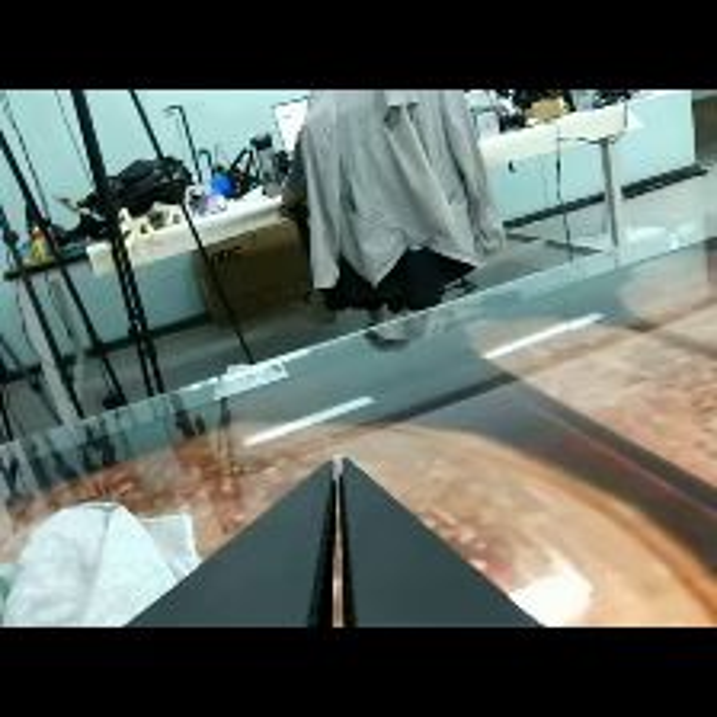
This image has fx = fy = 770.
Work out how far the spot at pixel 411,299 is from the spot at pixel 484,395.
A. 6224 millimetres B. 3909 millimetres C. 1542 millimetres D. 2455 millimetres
C
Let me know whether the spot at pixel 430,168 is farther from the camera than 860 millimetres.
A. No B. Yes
B
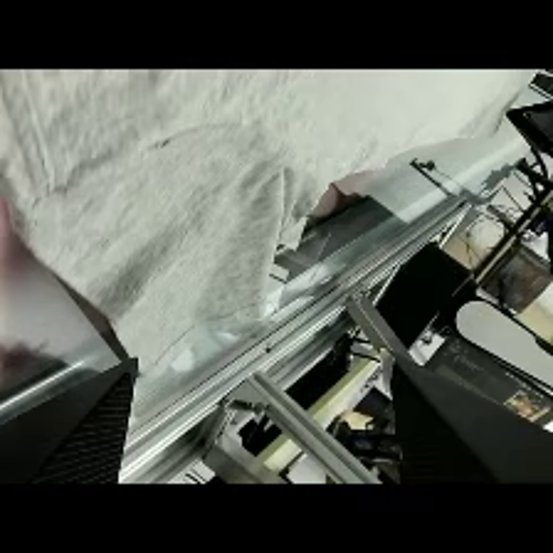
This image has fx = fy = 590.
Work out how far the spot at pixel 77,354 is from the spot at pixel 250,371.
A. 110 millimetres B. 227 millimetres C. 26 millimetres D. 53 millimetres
B
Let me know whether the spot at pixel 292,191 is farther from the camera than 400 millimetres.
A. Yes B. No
B
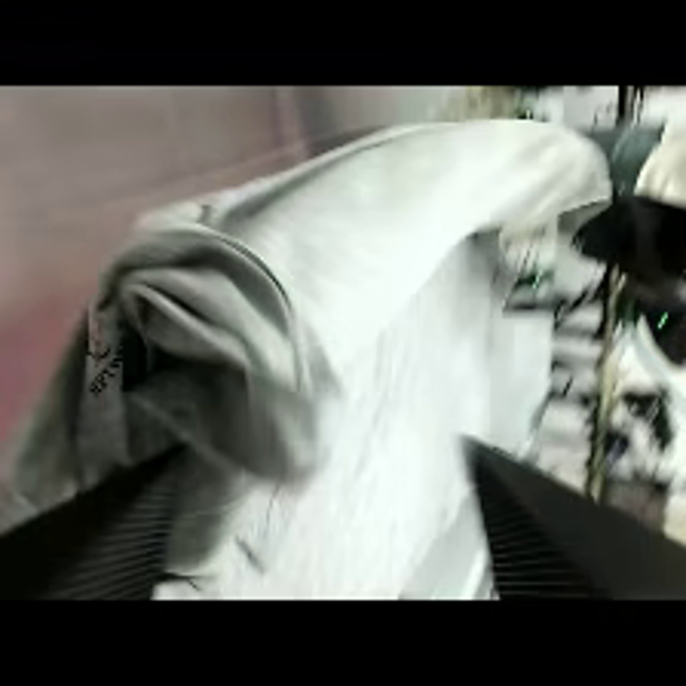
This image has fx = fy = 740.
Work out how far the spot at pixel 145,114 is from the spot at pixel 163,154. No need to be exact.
15 millimetres
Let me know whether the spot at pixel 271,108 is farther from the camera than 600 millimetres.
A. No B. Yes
A
